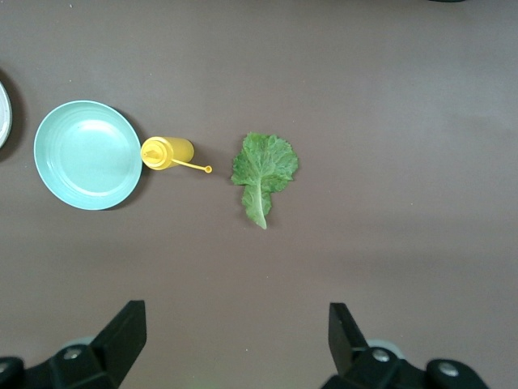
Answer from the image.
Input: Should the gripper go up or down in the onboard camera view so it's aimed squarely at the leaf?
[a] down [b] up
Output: b
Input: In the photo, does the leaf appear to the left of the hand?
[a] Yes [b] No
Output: b
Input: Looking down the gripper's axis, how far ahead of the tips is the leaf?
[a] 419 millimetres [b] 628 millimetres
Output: a
